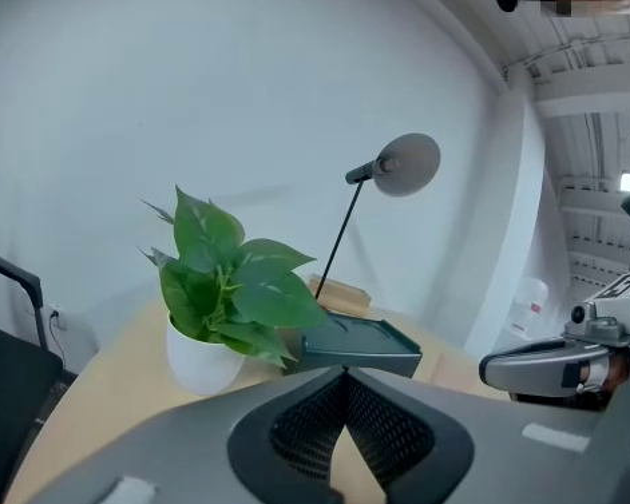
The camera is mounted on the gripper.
camera-nearest of the surface at (244, 122) and the surface at (413, 99): the surface at (244, 122)
distance camera to the surface at (474, 134): 98 centimeters
less depth (the surface at (491, 159) vs the surface at (430, 170)): the surface at (430, 170)
camera-to-surface at (207, 257) distance: 16 centimeters
